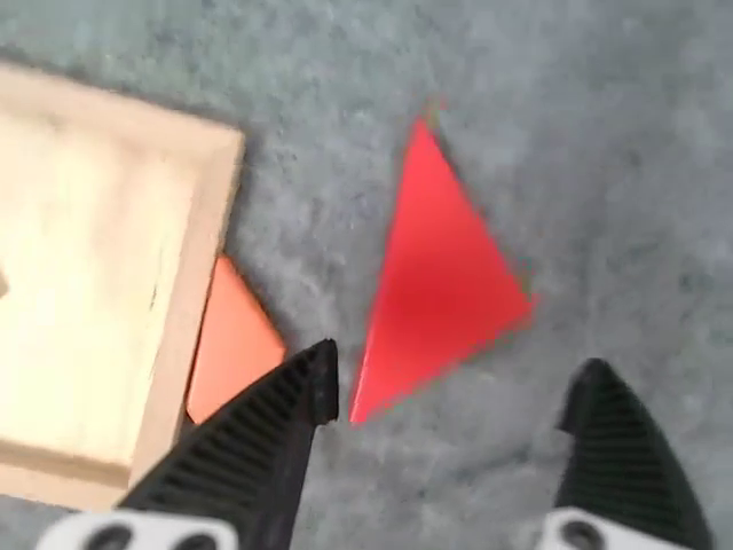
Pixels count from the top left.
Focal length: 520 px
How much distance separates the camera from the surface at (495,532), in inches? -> Depth: 7.3 in.
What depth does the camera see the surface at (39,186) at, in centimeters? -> About 15.5 cm from the camera.
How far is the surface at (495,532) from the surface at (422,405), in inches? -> It's about 2.1 in.
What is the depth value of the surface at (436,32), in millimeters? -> Roughly 161 mm.
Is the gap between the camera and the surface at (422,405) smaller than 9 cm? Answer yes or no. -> no
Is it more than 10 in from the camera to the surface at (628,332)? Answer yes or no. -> no
